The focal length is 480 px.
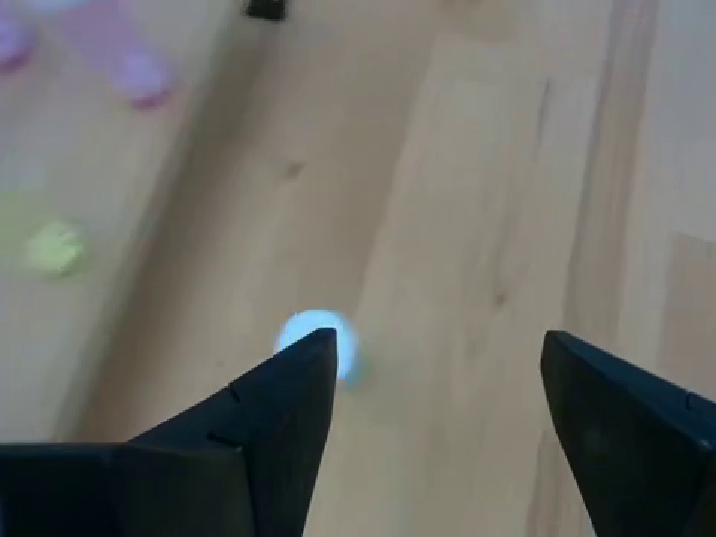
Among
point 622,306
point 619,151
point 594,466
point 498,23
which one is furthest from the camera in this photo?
point 498,23

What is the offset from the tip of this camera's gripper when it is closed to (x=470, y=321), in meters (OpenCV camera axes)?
(0.034, 0.005, 0.114)

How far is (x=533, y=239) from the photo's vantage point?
231 mm

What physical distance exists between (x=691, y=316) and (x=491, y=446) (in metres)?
0.114

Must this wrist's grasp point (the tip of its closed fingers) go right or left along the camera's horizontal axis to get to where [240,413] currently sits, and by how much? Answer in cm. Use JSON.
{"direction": "left", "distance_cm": 3.5}

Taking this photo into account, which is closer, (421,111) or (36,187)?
(36,187)

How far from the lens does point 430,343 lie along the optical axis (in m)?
0.221

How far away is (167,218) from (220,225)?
2.7 cm

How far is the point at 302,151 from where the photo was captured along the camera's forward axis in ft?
0.838

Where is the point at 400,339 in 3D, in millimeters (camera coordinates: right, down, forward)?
(20, 33, 223)

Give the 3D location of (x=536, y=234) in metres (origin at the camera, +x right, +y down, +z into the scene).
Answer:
(0.088, -0.017, 0.231)

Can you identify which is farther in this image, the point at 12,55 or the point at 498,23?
the point at 498,23

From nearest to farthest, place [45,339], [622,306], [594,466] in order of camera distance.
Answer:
[594,466]
[45,339]
[622,306]

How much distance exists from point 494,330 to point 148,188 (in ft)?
0.535

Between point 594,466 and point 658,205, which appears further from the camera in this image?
point 658,205

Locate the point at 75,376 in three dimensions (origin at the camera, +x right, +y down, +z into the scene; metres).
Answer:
(-0.106, 0.041, 0.189)

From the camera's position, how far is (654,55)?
10.03 inches

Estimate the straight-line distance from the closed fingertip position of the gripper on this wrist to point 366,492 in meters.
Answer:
0.125

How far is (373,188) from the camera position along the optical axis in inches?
9.68

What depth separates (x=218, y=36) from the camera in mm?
227

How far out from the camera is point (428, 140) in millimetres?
251

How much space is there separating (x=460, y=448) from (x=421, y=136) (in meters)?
0.155

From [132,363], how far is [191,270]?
50 mm

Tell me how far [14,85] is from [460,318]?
22.7cm

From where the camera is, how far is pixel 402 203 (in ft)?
0.794

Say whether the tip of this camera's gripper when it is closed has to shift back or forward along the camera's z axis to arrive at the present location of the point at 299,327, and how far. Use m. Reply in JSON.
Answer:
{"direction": "forward", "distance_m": 0.060}

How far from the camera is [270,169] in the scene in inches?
9.99
